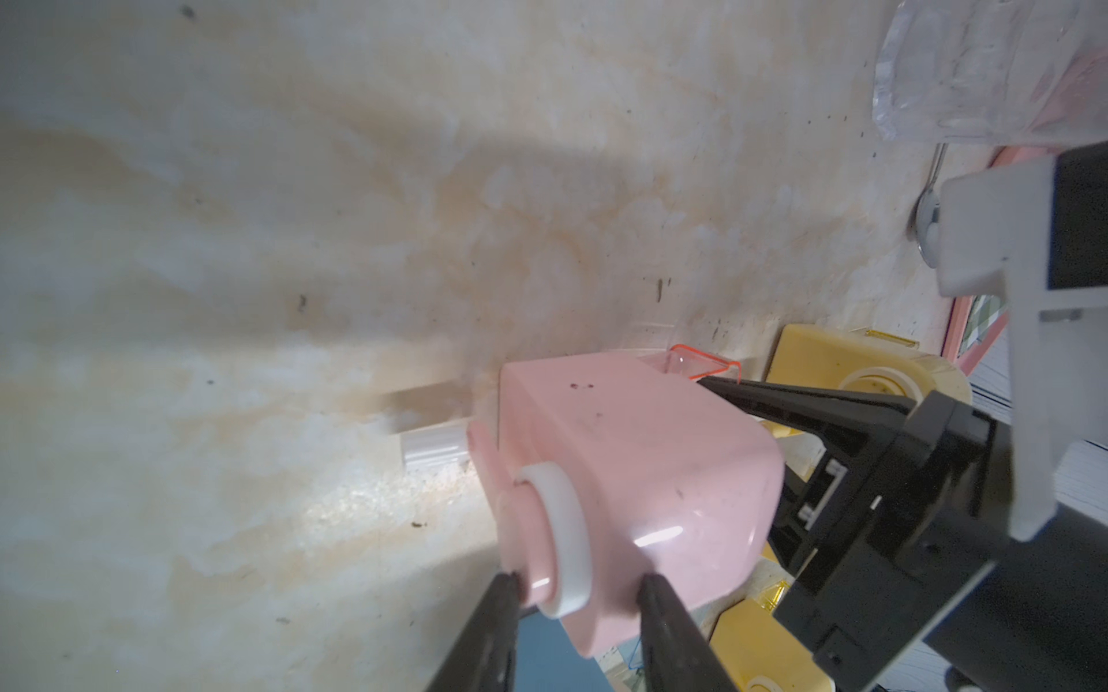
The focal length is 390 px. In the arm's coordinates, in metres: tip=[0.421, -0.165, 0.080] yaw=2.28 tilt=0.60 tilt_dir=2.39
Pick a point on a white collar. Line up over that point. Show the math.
White collar: pixel (557, 540)
Going straight down, the gripper lands at: (562, 577)
Gap right in the image ≈ -0.003 m
Gap up in the image ≈ 0.015 m
Image right, in the arm's axes = (cos(yaw), sin(yaw)) = (cos(2.28), sin(2.28)) = (-0.651, 0.759)
Image up, in the arm's axes = (-sin(yaw), cos(yaw)) = (-0.759, -0.651)
Move = gap right × image right + gap up × image up = -0.003 × (-0.651, 0.759) + 0.015 × (-0.759, -0.651) = (-0.009, -0.012) m
Target = tip + move = (0.421, -0.165) + (-0.009, -0.012) = (0.412, -0.177) m
Distance to move = √((-0.009)² + (-0.012)²) = 0.015 m
Lined up before the move (within 0.02 m)? 0.015 < 0.02, so yes
